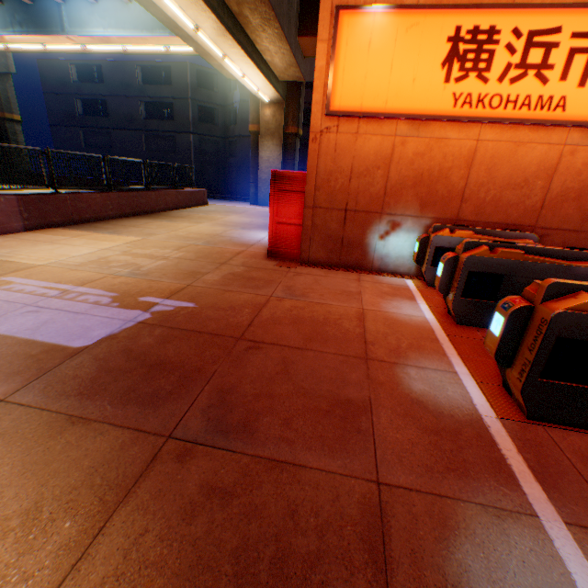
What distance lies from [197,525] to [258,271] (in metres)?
4.90

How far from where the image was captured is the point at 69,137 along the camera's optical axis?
32500mm

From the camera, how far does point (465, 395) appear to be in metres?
2.89

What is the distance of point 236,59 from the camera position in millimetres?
11758

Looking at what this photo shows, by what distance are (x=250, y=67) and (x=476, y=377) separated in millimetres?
14612

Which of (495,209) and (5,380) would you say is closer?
(5,380)

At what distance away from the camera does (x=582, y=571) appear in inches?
62.2

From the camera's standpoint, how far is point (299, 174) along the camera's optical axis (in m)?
6.54

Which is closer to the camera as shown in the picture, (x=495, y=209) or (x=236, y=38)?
(x=495, y=209)

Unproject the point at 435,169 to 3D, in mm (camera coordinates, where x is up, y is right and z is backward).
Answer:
(2496, 2828, -5895)

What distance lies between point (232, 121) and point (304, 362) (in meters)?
34.5

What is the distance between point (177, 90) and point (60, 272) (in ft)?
103

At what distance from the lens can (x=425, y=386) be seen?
298 centimetres

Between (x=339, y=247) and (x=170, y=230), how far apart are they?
6.13 meters

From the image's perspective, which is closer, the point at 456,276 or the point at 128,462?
the point at 128,462

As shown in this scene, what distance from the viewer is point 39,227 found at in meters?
8.40

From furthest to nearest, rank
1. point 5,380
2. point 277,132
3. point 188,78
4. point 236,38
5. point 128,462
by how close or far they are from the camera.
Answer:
point 188,78 > point 277,132 > point 236,38 > point 5,380 > point 128,462

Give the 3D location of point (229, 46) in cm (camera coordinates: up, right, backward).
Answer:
(895, -234, -1063)

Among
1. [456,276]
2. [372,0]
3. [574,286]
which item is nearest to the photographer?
[574,286]

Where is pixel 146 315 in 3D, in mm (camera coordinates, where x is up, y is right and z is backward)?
(-292, -1996, -3980)

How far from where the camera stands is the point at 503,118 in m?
5.27

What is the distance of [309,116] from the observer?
2819cm

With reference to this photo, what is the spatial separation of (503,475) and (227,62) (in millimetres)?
14943
